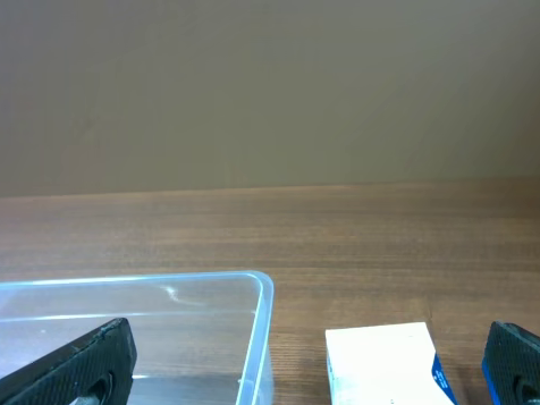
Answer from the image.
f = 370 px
Estimate how much forward motion is left before the fingertips come level with the container at 199,313. Give it in centimeters. Just the number. 14.7
Looking at this frame, should the TCP go left to align with the container at 199,313? Reply YES or NO. YES
